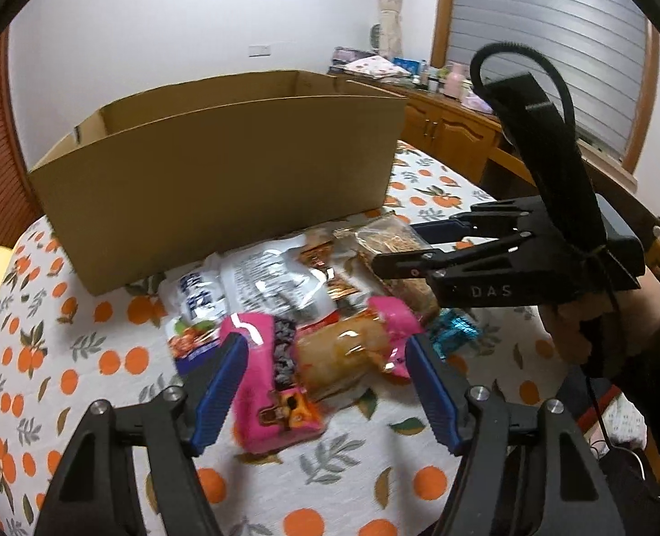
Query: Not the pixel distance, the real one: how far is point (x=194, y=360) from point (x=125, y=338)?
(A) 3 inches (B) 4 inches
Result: (A)
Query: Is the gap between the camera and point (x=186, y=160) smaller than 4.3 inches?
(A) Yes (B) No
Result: (B)
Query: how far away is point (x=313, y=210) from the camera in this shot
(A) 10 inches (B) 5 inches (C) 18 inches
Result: (A)
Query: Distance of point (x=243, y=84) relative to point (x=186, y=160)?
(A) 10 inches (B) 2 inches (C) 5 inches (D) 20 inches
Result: (A)
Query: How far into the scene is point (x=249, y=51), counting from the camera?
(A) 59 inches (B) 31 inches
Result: (A)
